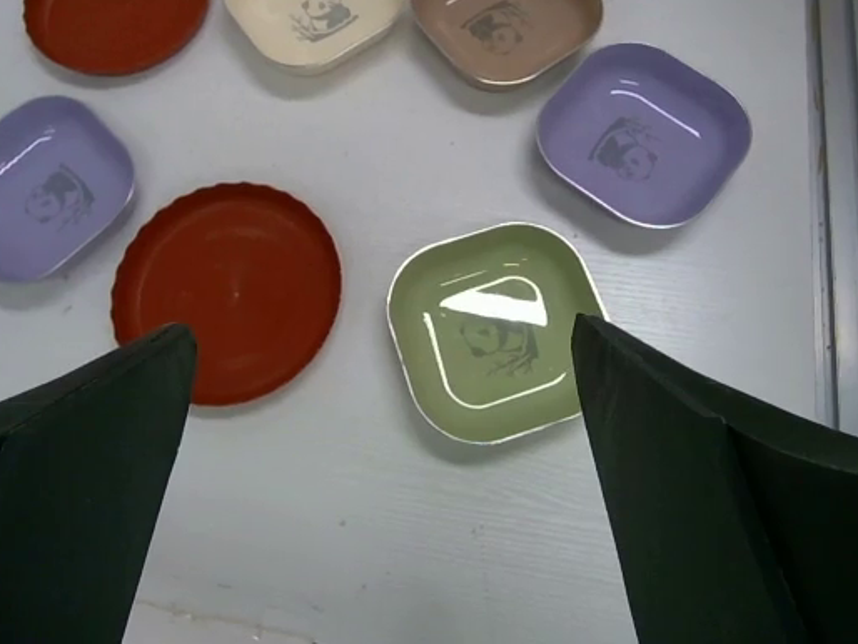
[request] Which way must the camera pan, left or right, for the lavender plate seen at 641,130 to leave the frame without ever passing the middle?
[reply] left
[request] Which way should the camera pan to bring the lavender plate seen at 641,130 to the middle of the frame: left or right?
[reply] right
